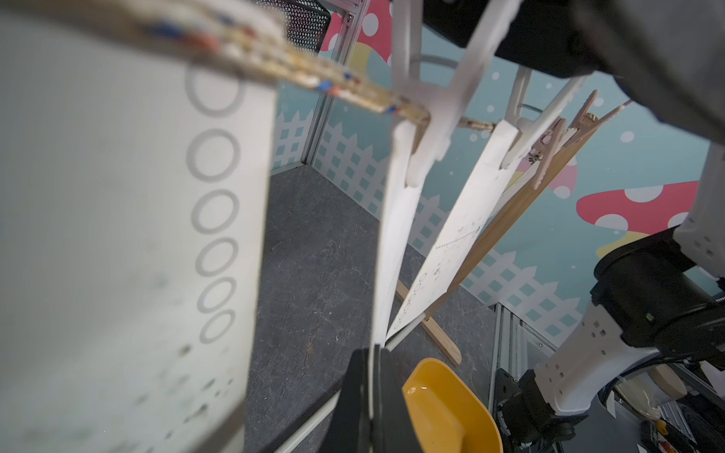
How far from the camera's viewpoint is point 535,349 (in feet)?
2.268

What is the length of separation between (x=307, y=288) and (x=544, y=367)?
16.99 inches

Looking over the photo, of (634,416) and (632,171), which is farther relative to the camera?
(634,416)

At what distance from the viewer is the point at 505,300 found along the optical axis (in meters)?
0.754

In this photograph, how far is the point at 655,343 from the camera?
0.276 meters

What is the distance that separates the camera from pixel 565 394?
1.286 ft

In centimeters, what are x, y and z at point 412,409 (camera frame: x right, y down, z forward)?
(8.4, 28.6, 45.4)

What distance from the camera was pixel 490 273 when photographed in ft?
2.451

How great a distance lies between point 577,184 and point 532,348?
400mm

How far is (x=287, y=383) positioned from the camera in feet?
1.343

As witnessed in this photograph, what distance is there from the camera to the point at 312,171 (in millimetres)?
847

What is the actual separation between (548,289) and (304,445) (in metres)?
0.656

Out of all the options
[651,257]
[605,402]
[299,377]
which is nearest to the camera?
[651,257]

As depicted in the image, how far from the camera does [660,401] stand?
65.9 cm

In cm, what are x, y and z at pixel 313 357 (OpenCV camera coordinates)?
(-8.1, 20.2, 45.2)

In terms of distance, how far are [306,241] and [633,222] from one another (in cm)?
71.1

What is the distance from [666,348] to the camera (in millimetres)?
269

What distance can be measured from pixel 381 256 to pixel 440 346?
562 millimetres

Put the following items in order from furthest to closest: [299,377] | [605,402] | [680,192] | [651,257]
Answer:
1. [605,402]
2. [680,192]
3. [299,377]
4. [651,257]

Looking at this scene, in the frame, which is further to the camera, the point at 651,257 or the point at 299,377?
the point at 299,377

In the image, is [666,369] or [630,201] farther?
[666,369]

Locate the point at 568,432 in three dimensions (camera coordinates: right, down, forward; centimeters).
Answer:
(31.4, 29.4, 40.9)

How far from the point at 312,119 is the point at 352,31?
0.249m
